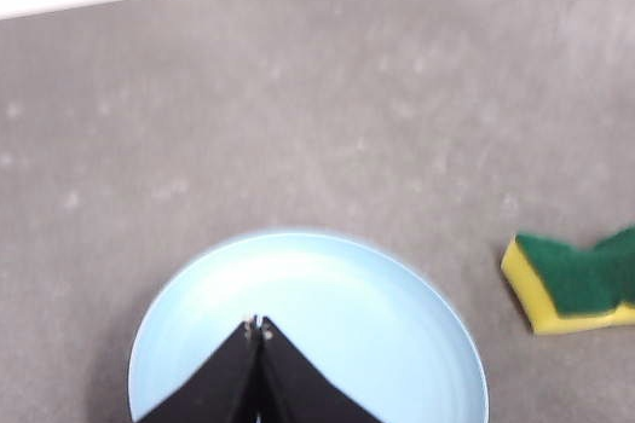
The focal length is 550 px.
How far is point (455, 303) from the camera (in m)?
0.382
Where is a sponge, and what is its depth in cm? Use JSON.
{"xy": [571, 289], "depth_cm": 35.4}
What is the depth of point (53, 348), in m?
0.345
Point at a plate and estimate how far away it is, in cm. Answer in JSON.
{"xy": [367, 320], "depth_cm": 36.2}
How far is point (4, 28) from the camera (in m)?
0.632
